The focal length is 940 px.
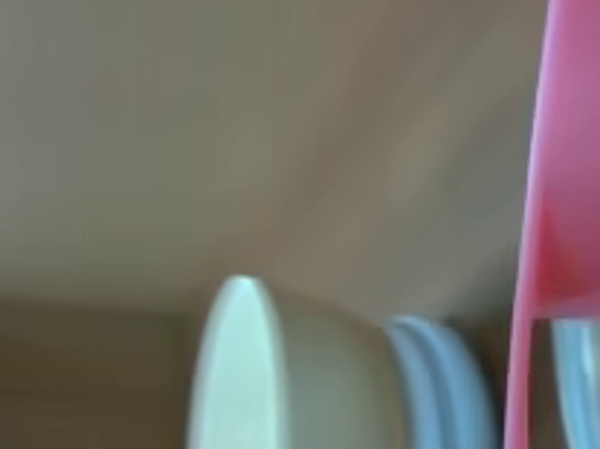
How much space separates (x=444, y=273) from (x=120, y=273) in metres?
0.694

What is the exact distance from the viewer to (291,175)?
2.612 ft

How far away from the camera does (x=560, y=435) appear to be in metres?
0.350

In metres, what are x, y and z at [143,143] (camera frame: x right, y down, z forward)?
(-0.126, -0.066, 0.856)

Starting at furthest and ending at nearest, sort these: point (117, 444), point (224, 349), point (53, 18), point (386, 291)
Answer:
point (117, 444) → point (53, 18) → point (386, 291) → point (224, 349)

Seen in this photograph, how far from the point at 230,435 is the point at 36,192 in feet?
1.612

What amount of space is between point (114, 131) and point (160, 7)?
173 mm

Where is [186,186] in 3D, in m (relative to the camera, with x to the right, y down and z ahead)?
(-0.099, -0.032, 0.929)

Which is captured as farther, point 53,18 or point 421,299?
point 53,18

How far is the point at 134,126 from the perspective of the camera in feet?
2.713

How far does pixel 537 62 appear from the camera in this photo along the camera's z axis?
1.341 ft

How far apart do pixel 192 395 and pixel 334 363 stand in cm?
80.7

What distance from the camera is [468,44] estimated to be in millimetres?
485

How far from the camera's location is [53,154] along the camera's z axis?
0.873m

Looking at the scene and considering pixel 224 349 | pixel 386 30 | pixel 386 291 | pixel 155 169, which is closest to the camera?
pixel 224 349

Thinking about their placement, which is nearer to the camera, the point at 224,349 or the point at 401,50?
the point at 224,349

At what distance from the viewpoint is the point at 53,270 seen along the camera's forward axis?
3.622ft

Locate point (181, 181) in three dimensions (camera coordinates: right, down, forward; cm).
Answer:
(-10.3, -3.7, 91.6)

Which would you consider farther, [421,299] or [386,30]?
[386,30]

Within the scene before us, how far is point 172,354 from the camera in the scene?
3.982 feet

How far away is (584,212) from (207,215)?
888mm

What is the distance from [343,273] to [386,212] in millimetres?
82

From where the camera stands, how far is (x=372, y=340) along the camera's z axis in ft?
1.353
